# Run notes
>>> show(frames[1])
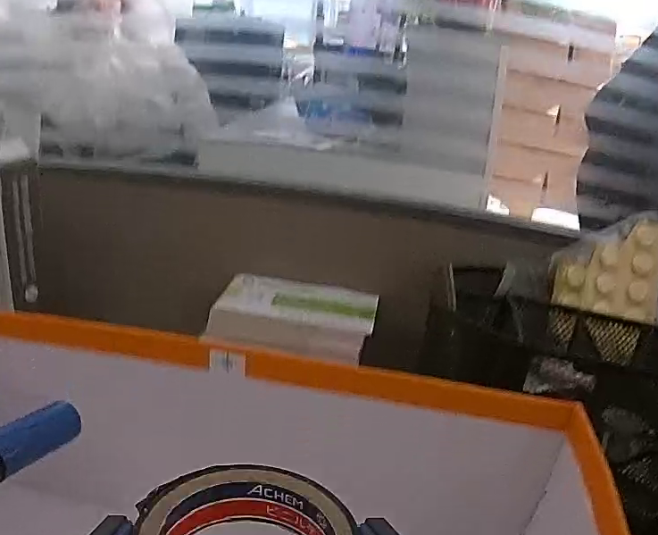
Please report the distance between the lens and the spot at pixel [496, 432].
252 mm
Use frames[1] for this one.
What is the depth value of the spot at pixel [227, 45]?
393 mm
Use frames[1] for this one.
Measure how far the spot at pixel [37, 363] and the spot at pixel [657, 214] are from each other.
360 mm
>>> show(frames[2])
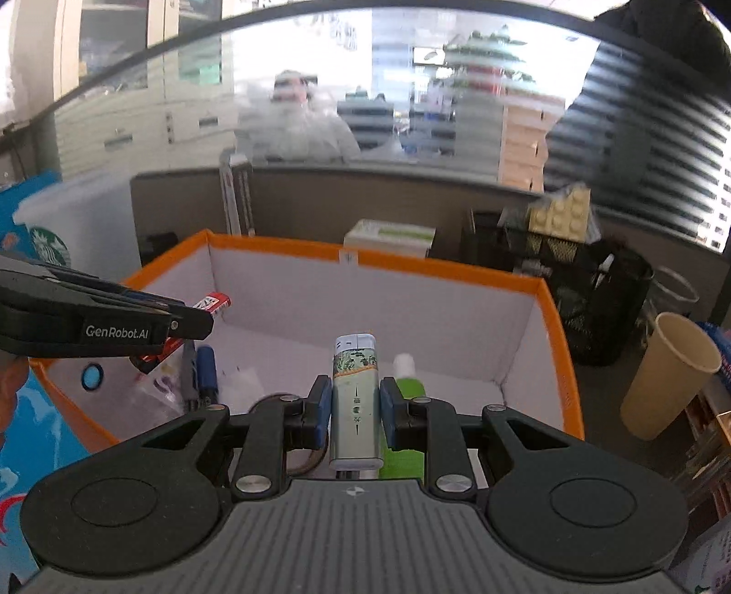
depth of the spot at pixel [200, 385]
214 mm
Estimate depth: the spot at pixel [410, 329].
261 mm
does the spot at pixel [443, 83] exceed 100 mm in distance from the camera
Yep
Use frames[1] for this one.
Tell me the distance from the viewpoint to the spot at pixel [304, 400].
260 mm
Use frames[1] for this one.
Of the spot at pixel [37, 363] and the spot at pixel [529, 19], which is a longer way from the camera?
The spot at pixel [529, 19]
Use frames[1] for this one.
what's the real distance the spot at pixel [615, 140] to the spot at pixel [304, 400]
255 mm
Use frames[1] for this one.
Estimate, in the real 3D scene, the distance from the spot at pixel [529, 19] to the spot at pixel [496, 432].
243 mm
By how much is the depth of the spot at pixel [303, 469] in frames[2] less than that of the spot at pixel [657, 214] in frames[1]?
181 mm
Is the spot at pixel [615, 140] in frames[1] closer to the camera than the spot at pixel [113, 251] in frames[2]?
Nope
